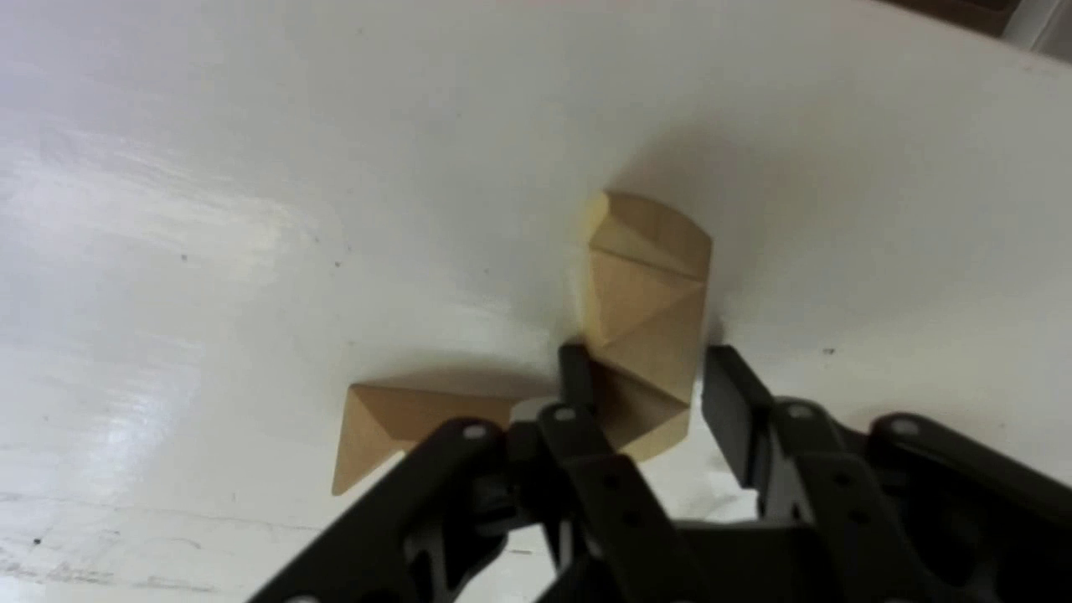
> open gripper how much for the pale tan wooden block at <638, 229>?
1.4 centimeters
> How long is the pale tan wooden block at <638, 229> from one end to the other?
2.9 centimeters
